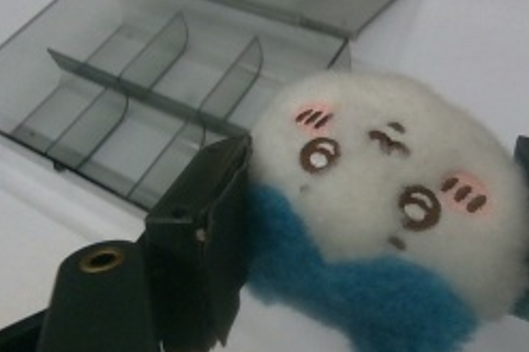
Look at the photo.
* **object width the plush toy:** 0.053m
* **viewer distance to the plush toy:** 0.071m
